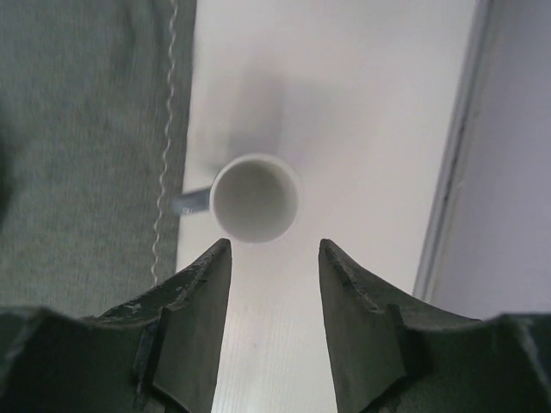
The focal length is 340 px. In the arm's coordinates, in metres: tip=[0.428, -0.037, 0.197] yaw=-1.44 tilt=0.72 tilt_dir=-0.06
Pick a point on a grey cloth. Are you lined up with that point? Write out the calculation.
Grey cloth: pixel (84, 64)
Spot straight below the gripper: (243, 190)
Error right in the picture ≈ -0.135 m
Error up in the picture ≈ 0.112 m
Picture right, in the arm's axes = (cos(yaw), sin(yaw)) = (cos(-1.44), sin(-1.44)) = (0.130, -0.991)
Picture up, in the arm's axes = (-sin(yaw), cos(yaw)) = (0.991, 0.130)
Move = error right · picture right + error up · picture up = -0.135 · (0.130, -0.991) + 0.112 · (0.991, 0.130) = (0.093, 0.148) m
Target = tip + move = (0.428, -0.037) + (0.093, 0.148) = (0.521, 0.111) m
Length of the move = √(0.093² + 0.148²) = 0.175 m
Lined up (within 0.02 m)? 0.175 ≥ 0.02, so no
